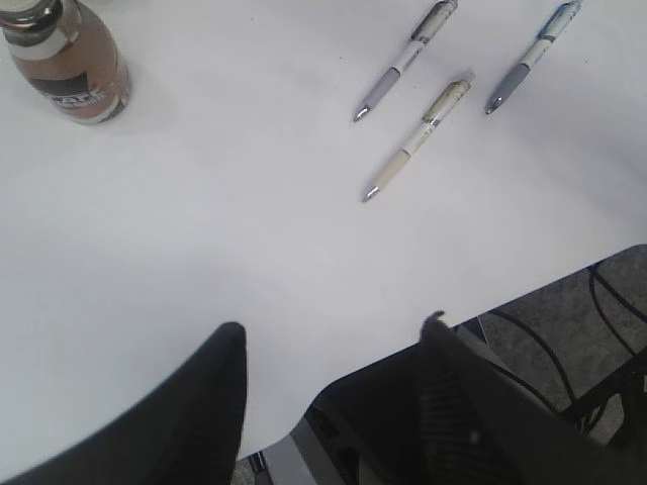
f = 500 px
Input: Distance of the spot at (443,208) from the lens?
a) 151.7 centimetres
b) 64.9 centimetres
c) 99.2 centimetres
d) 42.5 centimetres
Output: d
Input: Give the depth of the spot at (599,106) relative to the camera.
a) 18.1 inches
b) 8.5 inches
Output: a
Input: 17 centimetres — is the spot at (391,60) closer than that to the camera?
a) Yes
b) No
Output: b
